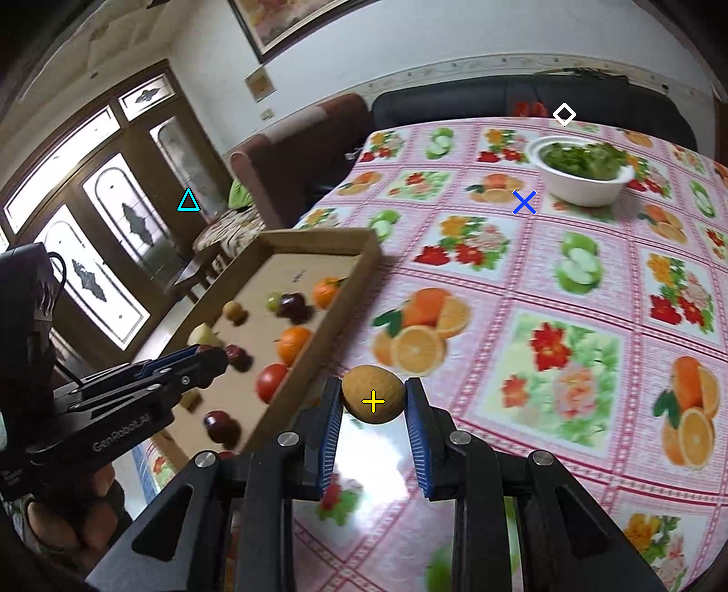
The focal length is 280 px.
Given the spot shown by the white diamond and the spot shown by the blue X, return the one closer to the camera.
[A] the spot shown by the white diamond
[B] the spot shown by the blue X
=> [B]
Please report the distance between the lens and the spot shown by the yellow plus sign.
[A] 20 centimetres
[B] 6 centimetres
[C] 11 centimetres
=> [C]
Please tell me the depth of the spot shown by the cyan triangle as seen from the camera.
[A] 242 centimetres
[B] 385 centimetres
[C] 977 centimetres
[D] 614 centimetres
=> [A]
